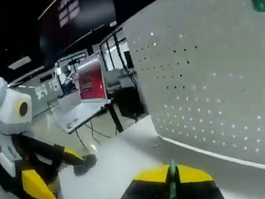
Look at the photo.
The camera is separated from the pegboard @ (252, 87) by 0.167 metres.
The scene depth at the surface at (50, 58) is 0.754 metres.
The camera's distance to the surface at (227, 174) comes out to 0.228 metres.
The distance from the camera to the surface at (96, 65) exceeds that to the surface at (175, 137) by 0.310 metres.
In camera coordinates, the surface at (226, 76) has a depth of 0.201 metres.
From the lens, the surface at (211, 123) is about 0.267 metres away.
The distance from the camera to the surface at (198, 182) is 0.071 metres.
